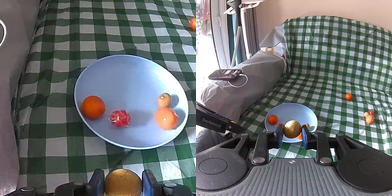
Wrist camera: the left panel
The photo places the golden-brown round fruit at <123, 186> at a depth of 5 inches.
